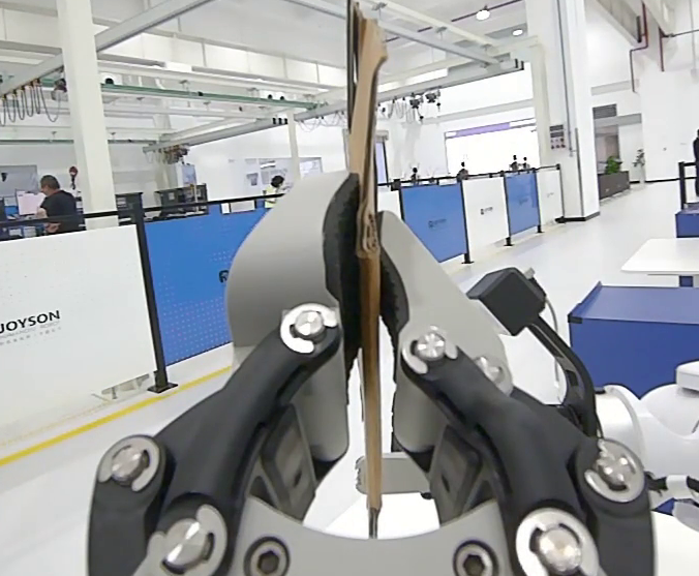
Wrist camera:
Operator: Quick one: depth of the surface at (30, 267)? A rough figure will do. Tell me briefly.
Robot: Looks like 100 inches.
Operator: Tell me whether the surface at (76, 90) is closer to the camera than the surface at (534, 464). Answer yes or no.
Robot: No
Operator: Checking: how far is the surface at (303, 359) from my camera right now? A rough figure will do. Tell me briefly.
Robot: Roughly 4 inches.
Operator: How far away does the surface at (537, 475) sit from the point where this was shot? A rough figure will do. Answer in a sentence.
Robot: It's roughly 3 inches from the lens.
